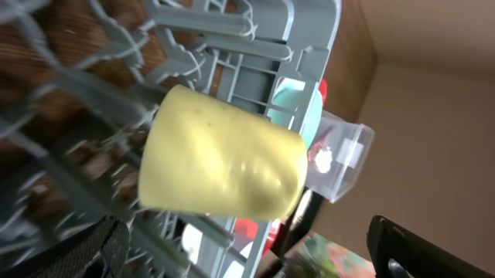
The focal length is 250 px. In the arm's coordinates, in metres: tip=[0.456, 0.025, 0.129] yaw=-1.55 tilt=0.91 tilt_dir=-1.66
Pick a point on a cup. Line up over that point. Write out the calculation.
Cup: at (220, 154)
Where the gripper would land: (152, 168)
Error right in the image ≈ 0.024 m
Error up in the image ≈ 0.006 m
Image right, in the arm's axes = (cos(yaw), sin(yaw)) = (cos(-1.55), sin(-1.55)) = (0.021, -1.000)
Image up, in the arm's axes = (-sin(yaw), cos(yaw)) = (1.000, 0.021)
Move = error right × image right + error up × image up = 0.024 × (0.021, -1.000) + 0.006 × (1.000, 0.021) = (0.007, -0.024) m
Target = tip + move = (0.456, 0.025) + (0.007, -0.024) = (0.463, 0.001) m
Length of the move = √(0.007² + (-0.024)²) = 0.025 m
Already lined up (within 0.02 m)? 0.025 ≥ 0.02, so no
